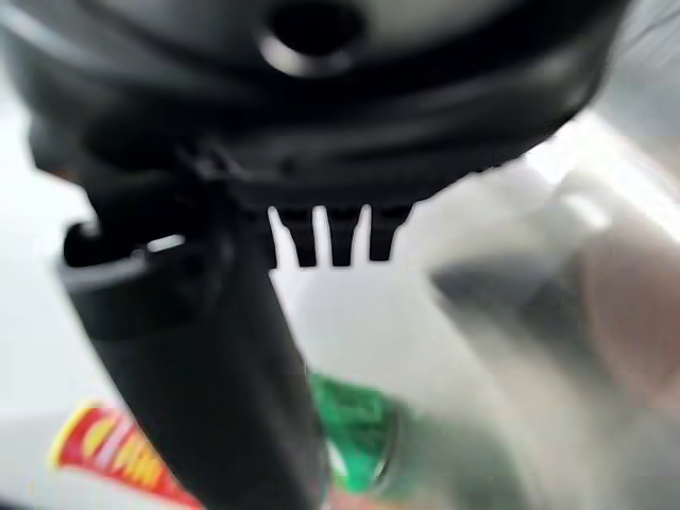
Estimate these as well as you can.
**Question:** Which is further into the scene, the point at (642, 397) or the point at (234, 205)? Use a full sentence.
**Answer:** Given the point at (642, 397) and the point at (234, 205), the farther one from the lens is the point at (642, 397).

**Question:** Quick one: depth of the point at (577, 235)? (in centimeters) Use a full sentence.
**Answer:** In camera coordinates, the point at (577, 235) has a depth of 17.6 centimeters.

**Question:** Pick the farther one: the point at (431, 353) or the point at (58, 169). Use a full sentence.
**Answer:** Ranking the point at (431, 353) and the point at (58, 169) by depth, the farther comes out as the point at (431, 353).

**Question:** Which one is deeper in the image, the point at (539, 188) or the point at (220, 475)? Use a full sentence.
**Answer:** Seen from the camera, of the point at (220, 475) and the point at (539, 188) the further one is the point at (539, 188).

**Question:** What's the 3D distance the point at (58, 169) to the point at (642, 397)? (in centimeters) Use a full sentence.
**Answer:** The segment joining the point at (58, 169) and the point at (642, 397) has a length of 23.8 centimeters.

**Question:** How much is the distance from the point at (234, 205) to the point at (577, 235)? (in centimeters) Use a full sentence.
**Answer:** Measured in 3D, the distance from the point at (234, 205) to the point at (577, 235) is 19.0 centimeters.

